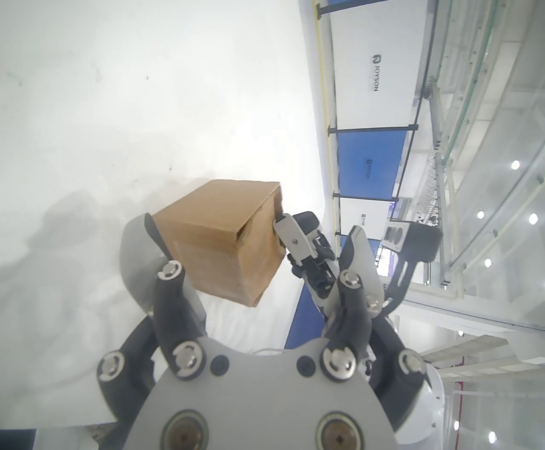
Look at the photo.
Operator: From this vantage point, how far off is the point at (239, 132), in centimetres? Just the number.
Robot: 24.9
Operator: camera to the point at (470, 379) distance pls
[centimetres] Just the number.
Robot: 509.4
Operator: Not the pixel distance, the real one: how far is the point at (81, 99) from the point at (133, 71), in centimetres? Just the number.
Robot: 4.4
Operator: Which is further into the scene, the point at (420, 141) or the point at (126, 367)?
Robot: point at (420, 141)
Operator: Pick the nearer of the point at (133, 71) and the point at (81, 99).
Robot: point at (81, 99)
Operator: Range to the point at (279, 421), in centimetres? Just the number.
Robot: 4.8
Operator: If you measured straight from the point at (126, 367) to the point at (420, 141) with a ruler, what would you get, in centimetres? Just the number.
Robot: 637.1
